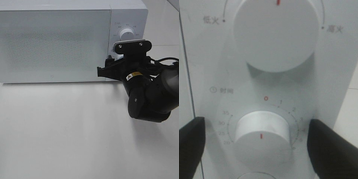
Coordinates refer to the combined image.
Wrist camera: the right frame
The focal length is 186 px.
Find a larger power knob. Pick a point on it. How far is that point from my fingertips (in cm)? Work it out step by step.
Where the fingertips would meet: pixel (266, 145), depth ≈ 11.6 cm
Larger power knob: pixel (275, 33), depth ≈ 7.6 cm
Ahead = object depth - fingertip depth = 7.6 - 11.6 = -4.0 cm
Right of the fingertips ≈ 0.2 cm
Down from the fingertips ≈ -5.9 cm
Distance = √(ahead² + right² + down²) = √((-4.0)² + 0.2² + (-5.9)²) = 7.1 cm
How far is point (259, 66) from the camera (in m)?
0.09
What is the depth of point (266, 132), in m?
0.11
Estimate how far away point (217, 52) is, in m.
0.10
